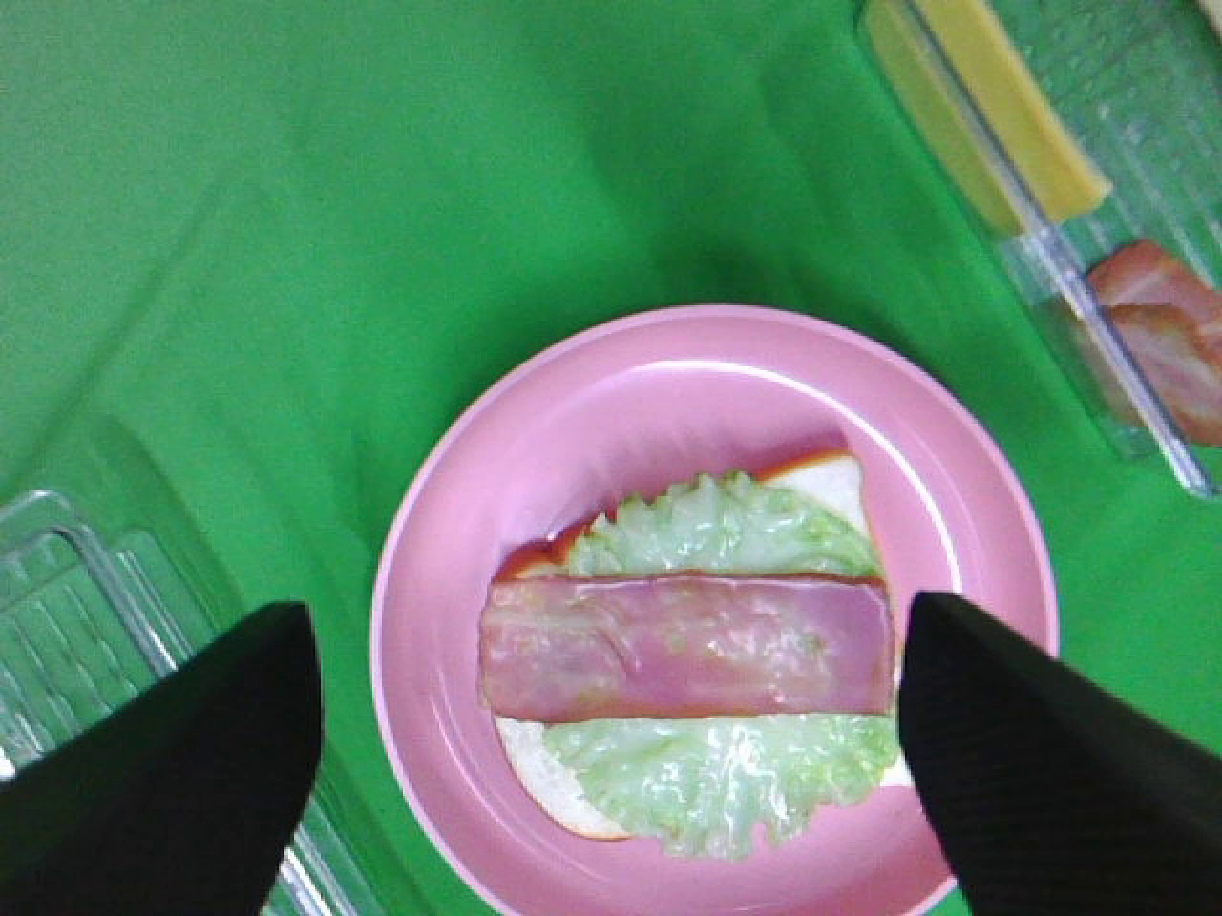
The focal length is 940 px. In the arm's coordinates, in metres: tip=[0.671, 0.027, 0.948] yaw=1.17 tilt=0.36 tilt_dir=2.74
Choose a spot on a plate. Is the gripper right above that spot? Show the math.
Plate: at (652, 399)
Going straight down, the gripper lands at: (595, 518)
Offset right in the image ≈ 0.018 m
Offset up in the image ≈ 0.038 m
Image right, in the arm's axes = (cos(yaw), sin(yaw)) = (cos(1.17), sin(1.17)) = (0.390, 0.921)
Image up, in the arm's axes = (-sin(yaw), cos(yaw)) = (-0.921, 0.390)
Move = offset right × image right + offset up × image up = 0.018 × (0.390, 0.921) + 0.038 × (-0.921, 0.390) = (-0.028, 0.031) m
Goal = tip + move = (0.671, 0.027) + (-0.028, 0.031) = (0.643, 0.058) m
Distance to move = √((-0.028)² + 0.031²) = 0.042 m
Lined up (within 0.02 m)? 0.042 ≥ 0.02, so no
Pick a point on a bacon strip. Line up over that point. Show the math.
Bacon strip: at (669, 647)
Going straight down, the gripper lands at: (595, 518)
Offset right in the image ≈ 0.023 m
Offset up in the image ≈ -0.039 m
Image right, in the arm's axes = (cos(yaw), sin(yaw)) = (cos(1.17), sin(1.17)) = (0.390, 0.921)
Image up, in the arm's axes = (-sin(yaw), cos(yaw)) = (-0.921, 0.390)
Move = offset right × image right + offset up × image up = 0.023 × (0.390, 0.921) + (-0.039) × (-0.921, 0.390) = (0.045, 0.006) m
Goal = tip + move = (0.671, 0.027) + (0.045, 0.006) = (0.716, 0.033) m
Distance to move = √(0.045² + 0.006²) = 0.045 m
Lined up before moving (within 0.02 m)? 0.045 ≥ 0.02, so no
